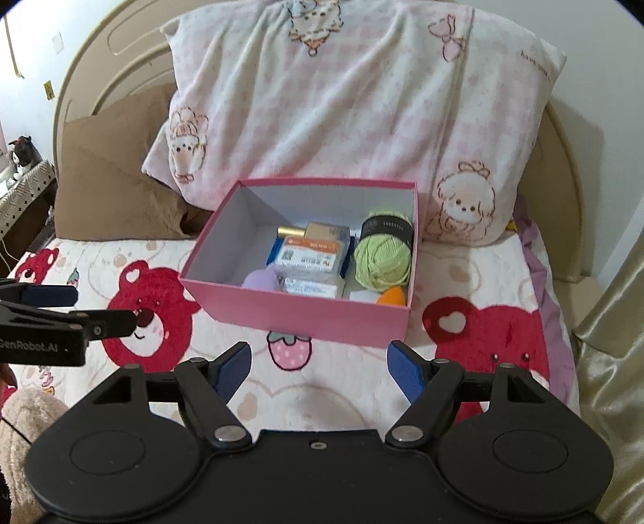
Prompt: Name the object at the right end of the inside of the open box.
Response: A ball of green yarn

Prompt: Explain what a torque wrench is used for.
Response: A torque wrench is used to tighten a bolt or nut to a set amount of torque.

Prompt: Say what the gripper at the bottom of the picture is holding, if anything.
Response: The gripper at the bottom isn't holding anything.

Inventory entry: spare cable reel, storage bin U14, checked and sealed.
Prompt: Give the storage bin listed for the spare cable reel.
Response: Bin U14

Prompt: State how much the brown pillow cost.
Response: Can't tell from the photo

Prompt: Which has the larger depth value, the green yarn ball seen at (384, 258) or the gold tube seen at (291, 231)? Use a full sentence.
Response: When the green yarn ball seen at (384, 258) and the gold tube seen at (291, 231) are compared by camera distance, the farther is the gold tube.

